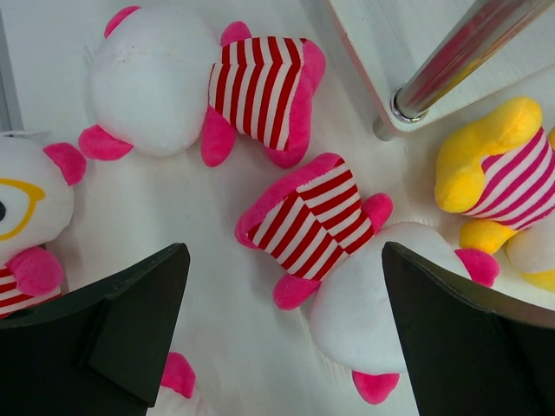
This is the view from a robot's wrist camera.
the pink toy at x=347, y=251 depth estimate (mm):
244
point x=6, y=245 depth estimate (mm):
249
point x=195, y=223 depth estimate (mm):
316
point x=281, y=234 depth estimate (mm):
245
